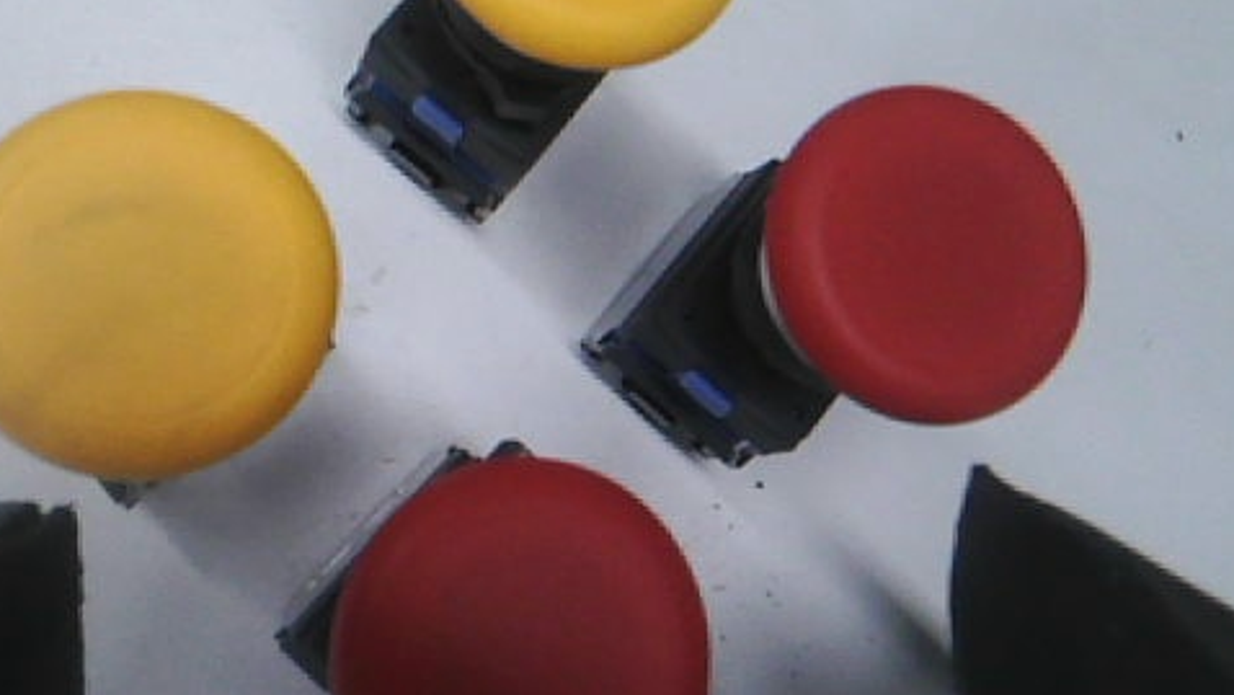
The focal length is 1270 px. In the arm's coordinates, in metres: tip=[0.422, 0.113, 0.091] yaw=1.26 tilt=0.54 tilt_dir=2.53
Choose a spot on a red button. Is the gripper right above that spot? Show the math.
Red button: pixel (522, 631)
Spot straight below the gripper: (498, 648)
Error right in the image ~ 0.003 m
Error up in the image ~ 0.002 m
Image right, in the arm's axes = (cos(yaw), sin(yaw)) = (cos(1.26), sin(1.26)) = (0.306, 0.952)
Image up, in the arm's axes = (-sin(yaw), cos(yaw)) = (-0.952, 0.306)
Move = error right * image right + error up * image up = 0.003 * (0.306, 0.952) + 0.002 * (-0.952, 0.306) = (-0.001, 0.003) m
Target = tip + move = (0.422, 0.113) + (-0.001, 0.003) = (0.421, 0.116) m
Distance to move = sqrt((-0.001)**2 + 0.003**2) = 0.003 m
Lined up (within 0.02 m)? 0.003 < 0.02, so yes
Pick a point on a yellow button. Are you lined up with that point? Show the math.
Yellow button: pixel (138, 272)
Spot straight below the gripper: (498, 648)
Error right in the image ~ -0.036 m
Error up in the image ~ 0.035 m
Image right, in the arm's axes = (cos(yaw), sin(yaw)) = (cos(1.26), sin(1.26)) = (0.306, 0.952)
Image up, in the arm's axes = (-sin(yaw), cos(yaw)) = (-0.952, 0.306)
Move = error right * image right + error up * image up = -0.036 * (0.306, 0.952) + 0.035 * (-0.952, 0.306) = (-0.044, -0.024) m
Target = tip + move = (0.422, 0.113) + (-0.044, -0.024) = (0.378, 0.089) m
Distance to move = sqrt((-0.044)**2 + (-0.024)**2) = 0.050 m
Lined up (within 0.02 m)? 0.050 >= 0.02, so no
